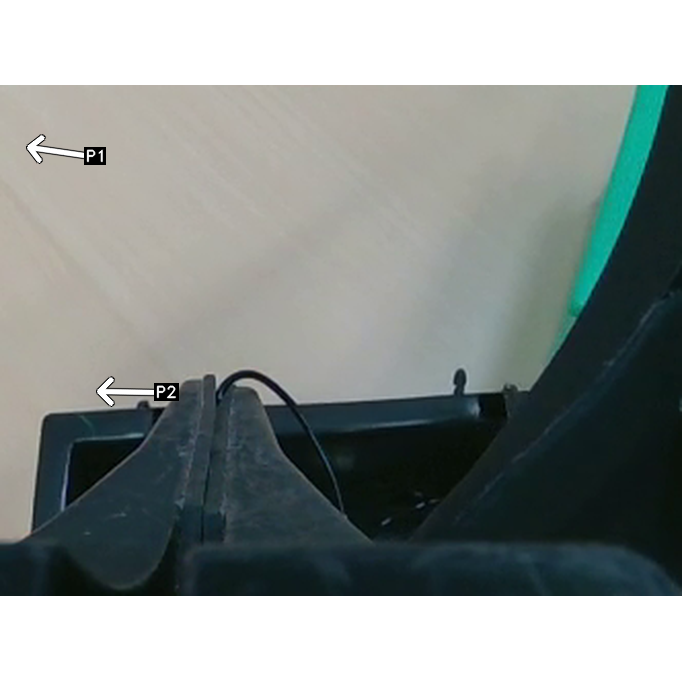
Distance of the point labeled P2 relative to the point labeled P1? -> 12.8 cm
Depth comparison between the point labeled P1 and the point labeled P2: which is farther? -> The point labeled P1
